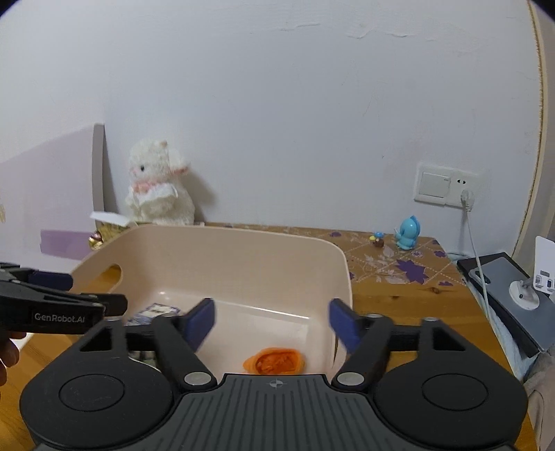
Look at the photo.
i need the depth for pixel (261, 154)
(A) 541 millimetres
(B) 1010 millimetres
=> A
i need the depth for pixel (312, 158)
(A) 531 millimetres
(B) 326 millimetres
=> A
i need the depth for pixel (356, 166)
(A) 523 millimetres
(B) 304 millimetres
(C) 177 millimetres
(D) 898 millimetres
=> A
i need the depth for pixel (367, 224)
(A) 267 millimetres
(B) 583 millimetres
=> B
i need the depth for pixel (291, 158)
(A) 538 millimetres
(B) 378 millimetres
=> A
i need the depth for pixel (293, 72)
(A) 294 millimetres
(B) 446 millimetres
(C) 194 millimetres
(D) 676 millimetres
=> B
